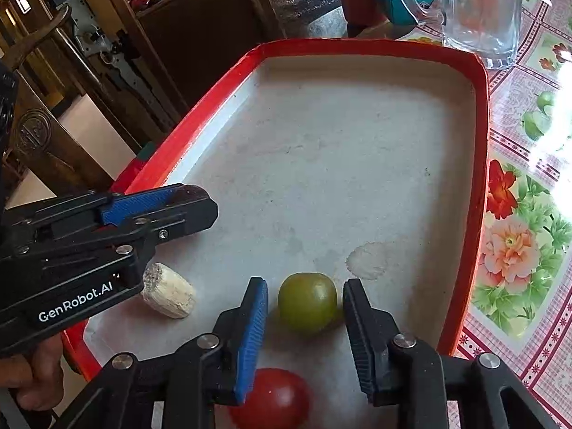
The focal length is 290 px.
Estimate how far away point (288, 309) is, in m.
0.115
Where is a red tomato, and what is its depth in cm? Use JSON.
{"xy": [272, 404], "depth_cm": 8.8}
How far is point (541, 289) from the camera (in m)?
0.104
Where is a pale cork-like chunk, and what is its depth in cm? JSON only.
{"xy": [170, 297], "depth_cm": 13.2}
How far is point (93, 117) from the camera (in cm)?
223.7
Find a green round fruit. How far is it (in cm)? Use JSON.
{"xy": [307, 303], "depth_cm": 11.2}
